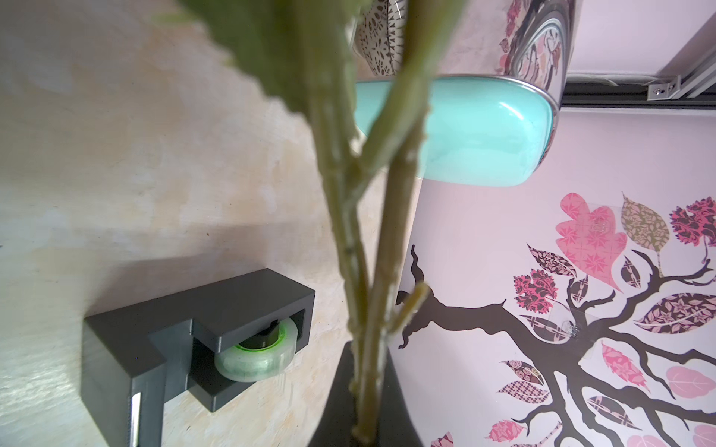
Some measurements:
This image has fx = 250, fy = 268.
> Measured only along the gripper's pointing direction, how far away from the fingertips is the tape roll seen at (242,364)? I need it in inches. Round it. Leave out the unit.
1
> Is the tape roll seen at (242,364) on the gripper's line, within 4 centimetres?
no
